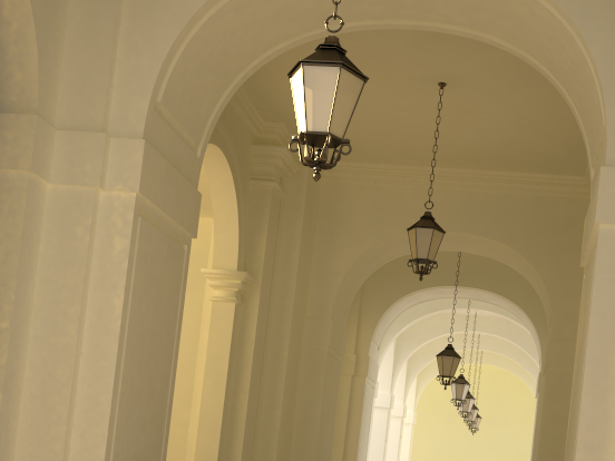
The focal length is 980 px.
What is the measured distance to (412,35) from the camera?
466 inches

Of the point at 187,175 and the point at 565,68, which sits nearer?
the point at 565,68

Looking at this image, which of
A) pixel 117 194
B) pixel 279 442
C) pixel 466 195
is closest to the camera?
pixel 117 194

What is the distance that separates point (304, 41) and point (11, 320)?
3.85 metres

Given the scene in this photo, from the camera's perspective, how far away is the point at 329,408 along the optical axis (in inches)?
652

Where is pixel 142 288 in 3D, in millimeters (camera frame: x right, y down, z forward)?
(-1368, 488, 8225)

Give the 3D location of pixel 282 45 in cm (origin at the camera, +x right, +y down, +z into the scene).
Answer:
(-22, -166, 955)

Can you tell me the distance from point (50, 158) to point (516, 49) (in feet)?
13.6

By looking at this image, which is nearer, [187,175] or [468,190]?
[187,175]

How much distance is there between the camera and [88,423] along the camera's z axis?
766 cm

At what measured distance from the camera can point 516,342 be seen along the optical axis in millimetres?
28828

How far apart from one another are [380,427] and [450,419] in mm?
13265

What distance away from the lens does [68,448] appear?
7610mm

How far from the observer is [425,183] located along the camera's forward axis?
16401 millimetres

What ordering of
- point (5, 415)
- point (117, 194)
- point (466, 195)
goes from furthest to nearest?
point (466, 195), point (117, 194), point (5, 415)

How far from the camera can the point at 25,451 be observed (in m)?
7.60

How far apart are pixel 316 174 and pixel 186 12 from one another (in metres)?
2.80

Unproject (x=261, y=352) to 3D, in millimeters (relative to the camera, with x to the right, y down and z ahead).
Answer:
(-714, 1845, 14932)

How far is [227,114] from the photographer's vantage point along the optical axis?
13954mm

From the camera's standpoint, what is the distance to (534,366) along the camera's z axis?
106ft

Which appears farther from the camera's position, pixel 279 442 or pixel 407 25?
pixel 279 442

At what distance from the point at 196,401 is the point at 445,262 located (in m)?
7.89

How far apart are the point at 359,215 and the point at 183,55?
8318mm
